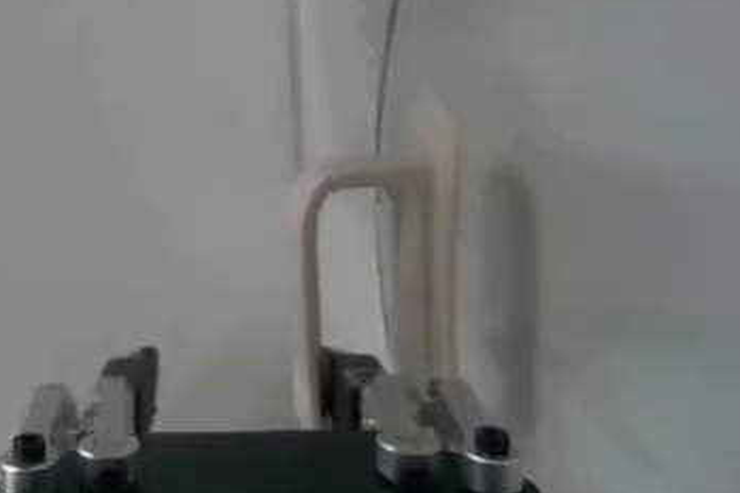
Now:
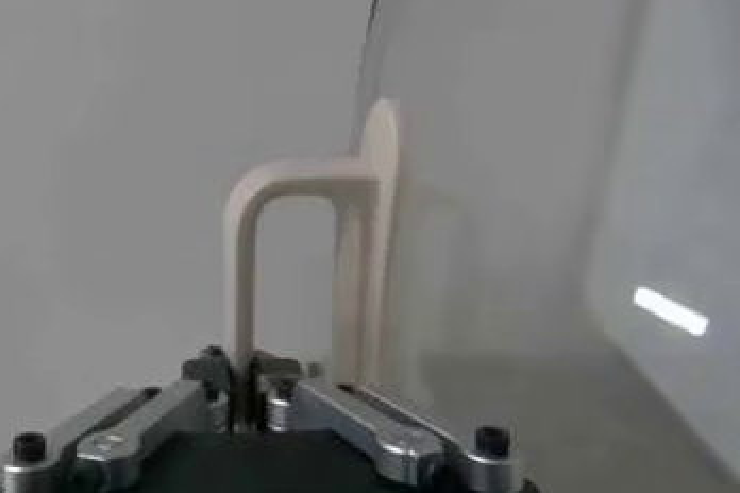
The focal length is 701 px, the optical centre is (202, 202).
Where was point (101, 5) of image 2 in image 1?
out of view
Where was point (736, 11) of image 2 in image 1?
[329, 95]
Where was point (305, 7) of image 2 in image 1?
[17, 129]
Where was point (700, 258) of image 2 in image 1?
[346, 308]
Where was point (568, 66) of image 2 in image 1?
[257, 150]
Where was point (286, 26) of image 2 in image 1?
[4, 148]
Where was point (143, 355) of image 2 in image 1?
out of view
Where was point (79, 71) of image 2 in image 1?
out of view
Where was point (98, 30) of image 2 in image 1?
out of view
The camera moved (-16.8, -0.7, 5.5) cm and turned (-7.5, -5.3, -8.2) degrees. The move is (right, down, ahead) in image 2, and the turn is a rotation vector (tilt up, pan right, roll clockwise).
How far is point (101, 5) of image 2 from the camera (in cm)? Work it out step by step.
Match in image 1: out of view, so can't triangulate
Depth by eye ≈ 56.5 cm
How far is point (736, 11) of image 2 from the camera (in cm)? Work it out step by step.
Match in image 1: (329, 95)
Lens distortion: too large to triangulate
Depth by eye ≈ 40.3 cm
